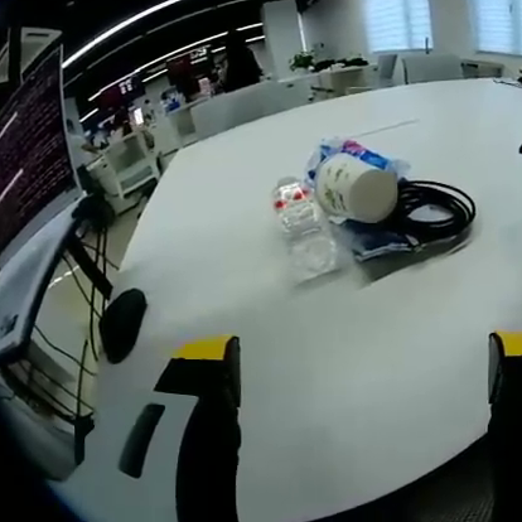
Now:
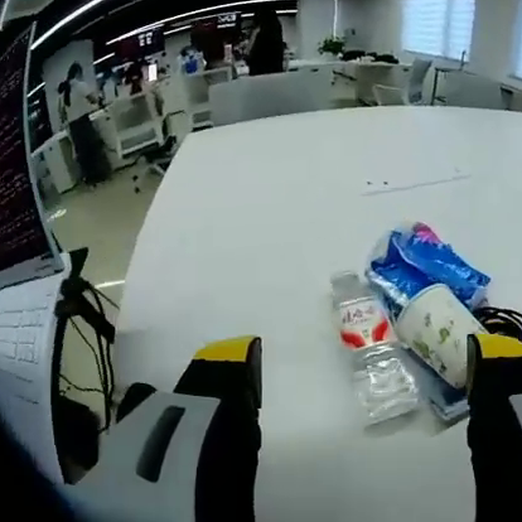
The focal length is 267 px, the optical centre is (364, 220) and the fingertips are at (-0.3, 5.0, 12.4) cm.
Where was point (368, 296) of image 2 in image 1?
[297, 182]
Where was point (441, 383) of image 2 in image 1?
[362, 235]
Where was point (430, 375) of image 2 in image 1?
[351, 232]
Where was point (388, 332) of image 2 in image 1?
[308, 195]
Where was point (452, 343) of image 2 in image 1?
[344, 176]
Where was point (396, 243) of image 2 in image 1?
[325, 153]
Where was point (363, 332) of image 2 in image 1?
[287, 197]
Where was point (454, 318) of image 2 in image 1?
[347, 162]
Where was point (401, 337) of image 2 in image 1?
[319, 199]
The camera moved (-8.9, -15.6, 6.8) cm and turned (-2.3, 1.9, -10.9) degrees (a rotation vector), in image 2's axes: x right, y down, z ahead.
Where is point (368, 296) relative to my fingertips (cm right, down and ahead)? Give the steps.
Match in image 1: (297, 182)
Lens distortion: small
Corrected for the turn = (297, 182) rotated by (2.3, -1.9, 10.9) degrees = (297, 158)
Parallax in y = 158 - 296 = -138 px
Pixels from centre = 158 - 220 = -62 px
Depth = (focal length * move down - pixels from centre * move ahead) / parallax = (267 * (-15.6) - (-62) * 6.8) / (-138) = (-4165.2 - (-421.6)) / (-138) = -3743.6 / (-138) = 27.1 cm
Right of the camera ~ 0.5 cm
Down from the camera ~ 8.0 cm
Offset = (right, down, depth) - fingertips = (0.5, 8.0, 27.1) - (-0.3, 5.0, 12.4) = (0.8, 3.0, 14.7) cm
Would closing now pinch that exact spot? no
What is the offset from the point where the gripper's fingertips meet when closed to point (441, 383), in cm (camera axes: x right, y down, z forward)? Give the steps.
Match in image 1: (362, 235)
Lens distortion: too large to triangulate
Estimated depth ~ 21.6 cm
Right of the camera ~ 7.5 cm
Down from the camera ~ 15.9 cm
Offset = (right, down, depth) - fingertips = (7.5, 15.9, 21.6) - (-0.3, 5.0, 12.4) = (7.8, 10.9, 9.2) cm
Would closing now pinch that exact spot? no
